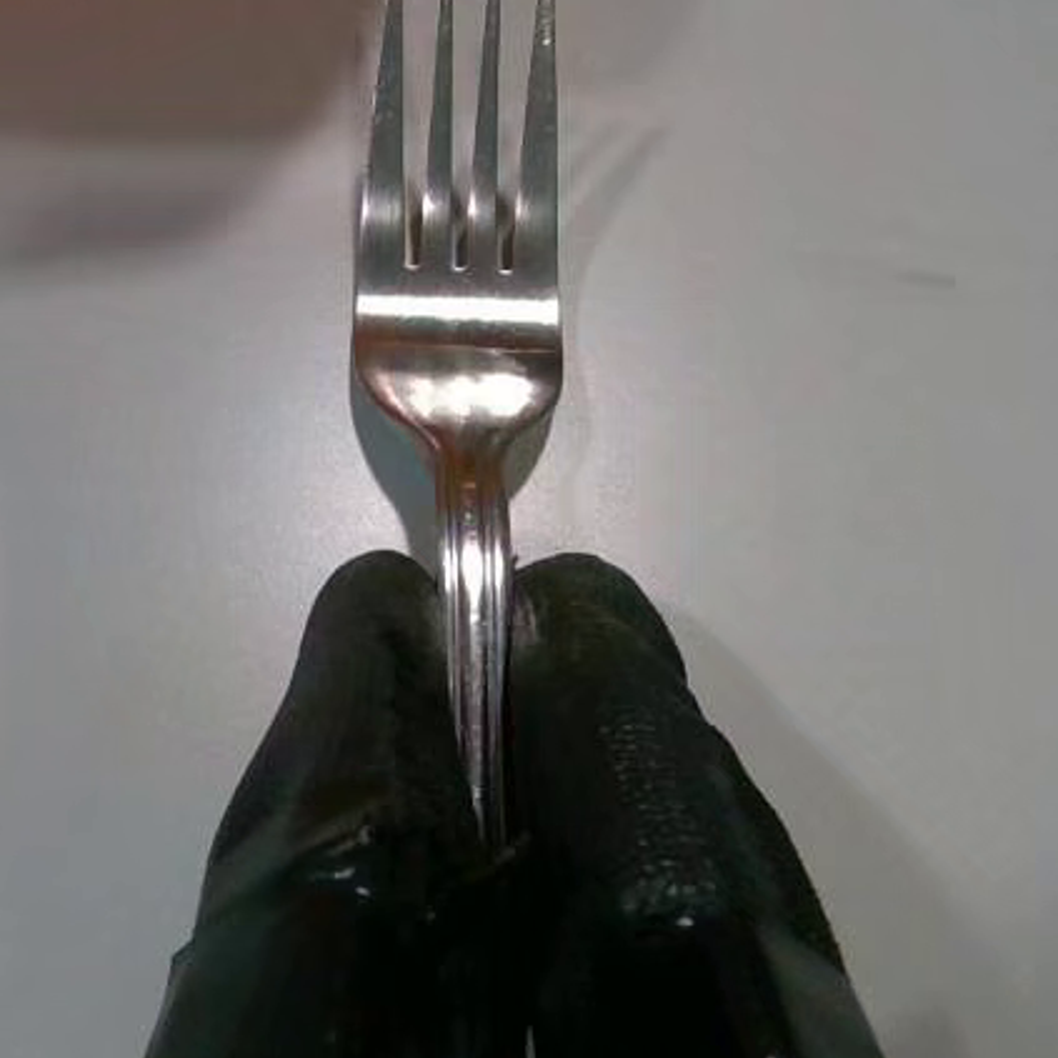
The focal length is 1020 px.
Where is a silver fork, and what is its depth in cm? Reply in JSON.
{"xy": [458, 306], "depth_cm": 10.9}
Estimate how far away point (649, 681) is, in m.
0.073
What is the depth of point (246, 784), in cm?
6.9
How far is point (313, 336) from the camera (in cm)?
12.2
